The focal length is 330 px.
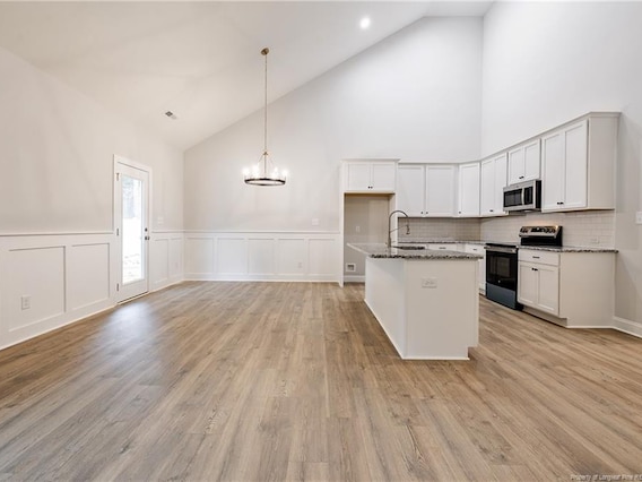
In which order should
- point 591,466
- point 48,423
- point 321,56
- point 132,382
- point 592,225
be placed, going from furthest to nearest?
point 321,56, point 592,225, point 132,382, point 48,423, point 591,466

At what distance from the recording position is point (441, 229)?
6.95 metres

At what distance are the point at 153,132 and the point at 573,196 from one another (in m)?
6.57

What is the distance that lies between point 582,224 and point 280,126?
5.63 meters

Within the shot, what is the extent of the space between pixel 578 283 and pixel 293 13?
515 centimetres

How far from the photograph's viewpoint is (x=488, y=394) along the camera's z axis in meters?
2.20

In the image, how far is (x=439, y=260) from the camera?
282 centimetres

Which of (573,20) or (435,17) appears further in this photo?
(435,17)

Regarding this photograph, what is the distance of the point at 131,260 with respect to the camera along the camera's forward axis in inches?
212

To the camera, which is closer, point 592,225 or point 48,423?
point 48,423

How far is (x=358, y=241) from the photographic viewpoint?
23.4ft

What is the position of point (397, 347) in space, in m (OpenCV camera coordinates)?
(0.72, 1.00, 3.03)

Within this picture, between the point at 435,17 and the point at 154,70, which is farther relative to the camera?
the point at 435,17

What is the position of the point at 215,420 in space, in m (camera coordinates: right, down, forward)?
(-0.62, 1.05, 1.92)

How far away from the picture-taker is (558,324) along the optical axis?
3.90 m

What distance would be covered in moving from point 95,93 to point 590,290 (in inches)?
258

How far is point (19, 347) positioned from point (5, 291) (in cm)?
54

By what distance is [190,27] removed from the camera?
397 cm

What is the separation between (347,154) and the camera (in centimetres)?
704

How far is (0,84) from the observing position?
3088 mm

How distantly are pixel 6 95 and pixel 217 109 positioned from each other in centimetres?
337

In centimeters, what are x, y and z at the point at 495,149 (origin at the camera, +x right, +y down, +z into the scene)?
(345, -179, 631)

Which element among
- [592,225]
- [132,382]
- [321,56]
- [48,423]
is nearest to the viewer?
[48,423]
